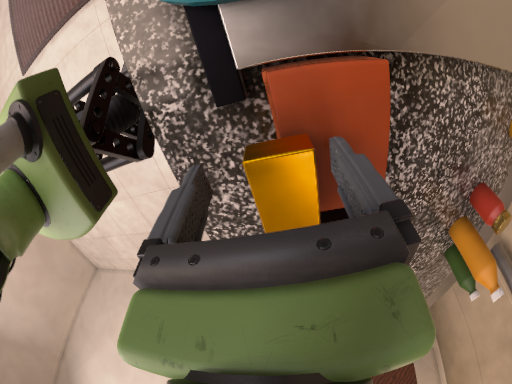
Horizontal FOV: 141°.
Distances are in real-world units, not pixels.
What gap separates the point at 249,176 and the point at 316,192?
5.1 centimetres

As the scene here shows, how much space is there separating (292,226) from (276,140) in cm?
7.2

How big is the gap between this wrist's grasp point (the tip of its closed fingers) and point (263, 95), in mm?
88

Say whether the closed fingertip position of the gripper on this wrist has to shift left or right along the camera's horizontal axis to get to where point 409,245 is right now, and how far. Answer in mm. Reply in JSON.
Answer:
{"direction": "right", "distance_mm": 47}

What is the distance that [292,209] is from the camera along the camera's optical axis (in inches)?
6.28

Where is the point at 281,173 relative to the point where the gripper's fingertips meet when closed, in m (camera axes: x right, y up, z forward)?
(0.009, -0.007, -0.012)

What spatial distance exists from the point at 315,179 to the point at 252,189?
0.045 metres

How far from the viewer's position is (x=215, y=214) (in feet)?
0.967

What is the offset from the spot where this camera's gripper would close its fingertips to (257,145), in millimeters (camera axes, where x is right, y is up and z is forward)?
(-7, 15, -1)

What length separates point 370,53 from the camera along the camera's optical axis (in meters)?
0.155

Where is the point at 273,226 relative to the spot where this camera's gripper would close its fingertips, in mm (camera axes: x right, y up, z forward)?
(7, -48, 20)

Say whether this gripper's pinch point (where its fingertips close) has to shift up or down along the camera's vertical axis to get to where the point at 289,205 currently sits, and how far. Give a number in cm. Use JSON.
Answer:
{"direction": "down", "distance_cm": 2.9}

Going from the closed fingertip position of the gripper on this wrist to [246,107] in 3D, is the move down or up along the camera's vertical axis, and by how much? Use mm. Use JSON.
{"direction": "up", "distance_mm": 68}

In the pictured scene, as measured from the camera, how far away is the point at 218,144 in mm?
228

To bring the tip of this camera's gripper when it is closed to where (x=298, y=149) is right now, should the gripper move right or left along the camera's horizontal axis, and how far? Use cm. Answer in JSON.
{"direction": "right", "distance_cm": 1.9}

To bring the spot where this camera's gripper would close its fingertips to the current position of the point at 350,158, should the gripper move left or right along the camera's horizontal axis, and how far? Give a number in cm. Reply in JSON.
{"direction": "right", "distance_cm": 4.5}

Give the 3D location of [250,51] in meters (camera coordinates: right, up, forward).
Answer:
(-0.004, 0.114, 0.142)

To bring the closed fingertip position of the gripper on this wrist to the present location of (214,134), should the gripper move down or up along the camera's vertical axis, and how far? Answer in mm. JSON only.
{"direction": "up", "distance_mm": 44}

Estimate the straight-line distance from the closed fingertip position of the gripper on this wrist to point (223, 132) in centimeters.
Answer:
9.2

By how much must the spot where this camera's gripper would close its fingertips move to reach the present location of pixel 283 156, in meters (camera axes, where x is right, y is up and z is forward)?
(0.010, 0.004, -0.020)
